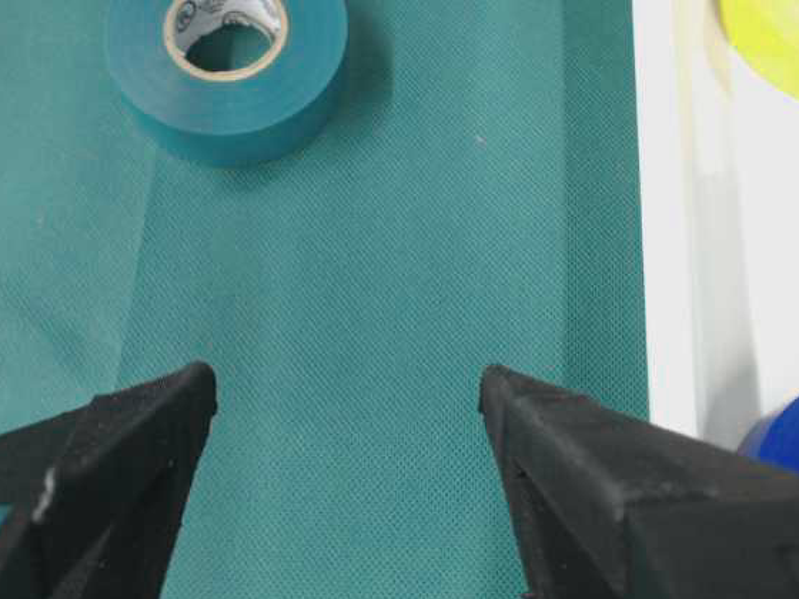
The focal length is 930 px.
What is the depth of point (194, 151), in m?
0.273
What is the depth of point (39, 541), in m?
0.088
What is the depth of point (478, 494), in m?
0.248
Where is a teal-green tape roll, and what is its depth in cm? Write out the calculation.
Pixel: (250, 114)
Endpoints: (117, 83), (340, 83)
Span in the image = 340 - 117 = 223 px
Actual span ≈ 6.4 cm
Distance = focal length · actual span / span in the image = 930 · 6.4 / 223 = 26.7 cm
